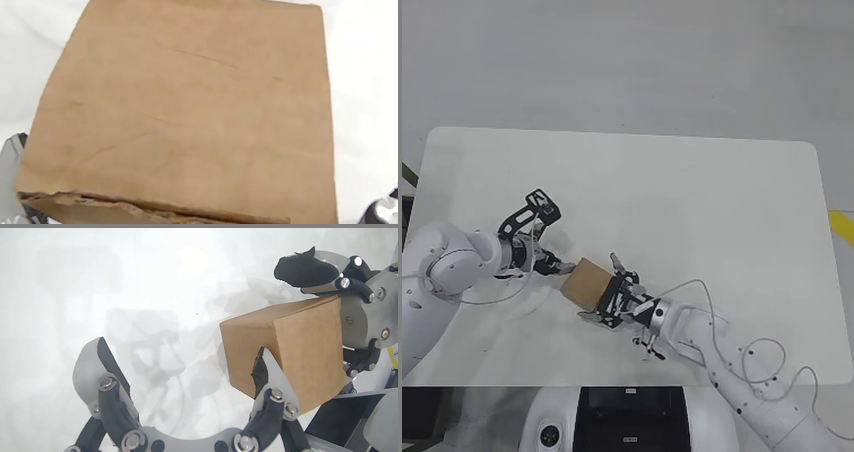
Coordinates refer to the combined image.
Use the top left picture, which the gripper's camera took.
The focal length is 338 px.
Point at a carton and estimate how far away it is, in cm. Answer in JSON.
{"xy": [194, 95], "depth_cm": 9.3}
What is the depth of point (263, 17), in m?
0.11
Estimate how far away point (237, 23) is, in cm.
10.8
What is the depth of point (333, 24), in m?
0.22
